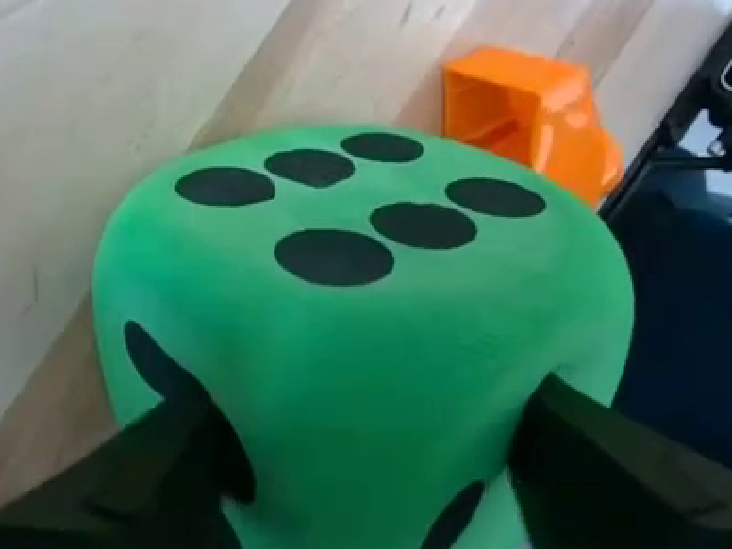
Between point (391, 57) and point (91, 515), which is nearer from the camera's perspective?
point (91, 515)

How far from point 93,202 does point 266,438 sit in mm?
54

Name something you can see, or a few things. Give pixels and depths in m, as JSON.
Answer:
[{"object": "green foam die", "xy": [361, 297], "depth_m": 0.084}]

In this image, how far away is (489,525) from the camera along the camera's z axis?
102mm

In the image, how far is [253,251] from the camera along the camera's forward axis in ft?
0.293

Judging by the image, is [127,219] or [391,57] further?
[391,57]

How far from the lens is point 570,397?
92 mm

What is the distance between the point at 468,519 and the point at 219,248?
57 mm

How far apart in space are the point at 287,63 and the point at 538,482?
86mm

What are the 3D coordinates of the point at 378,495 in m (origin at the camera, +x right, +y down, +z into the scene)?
(0.001, 0.030, 0.082)

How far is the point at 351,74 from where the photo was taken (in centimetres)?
12.9

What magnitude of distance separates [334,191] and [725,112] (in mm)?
231

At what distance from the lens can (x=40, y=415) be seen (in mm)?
117

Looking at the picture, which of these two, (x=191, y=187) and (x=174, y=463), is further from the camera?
(x=191, y=187)

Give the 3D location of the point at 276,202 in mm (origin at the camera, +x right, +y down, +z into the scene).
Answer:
(-15, -12, 102)

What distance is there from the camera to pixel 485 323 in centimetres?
8.6

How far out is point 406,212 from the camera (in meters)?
0.105

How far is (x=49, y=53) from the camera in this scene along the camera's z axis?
0.089 m
